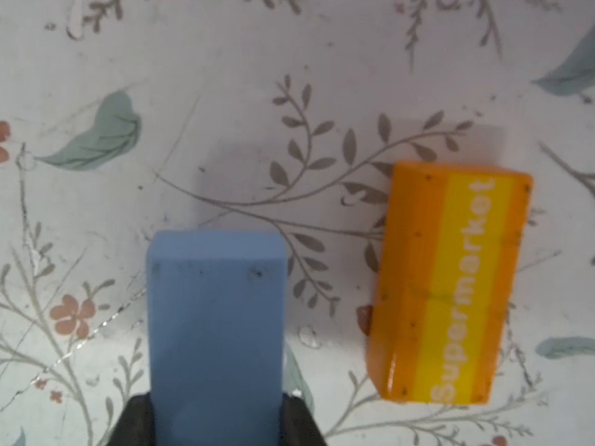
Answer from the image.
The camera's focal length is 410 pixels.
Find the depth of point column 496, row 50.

about 11.1 centimetres

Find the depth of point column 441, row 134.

about 11.4 centimetres

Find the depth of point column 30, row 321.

about 10.5 centimetres

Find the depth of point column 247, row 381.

about 8.7 centimetres

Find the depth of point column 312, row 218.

about 11.3 centimetres

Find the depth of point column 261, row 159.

about 10.6 centimetres

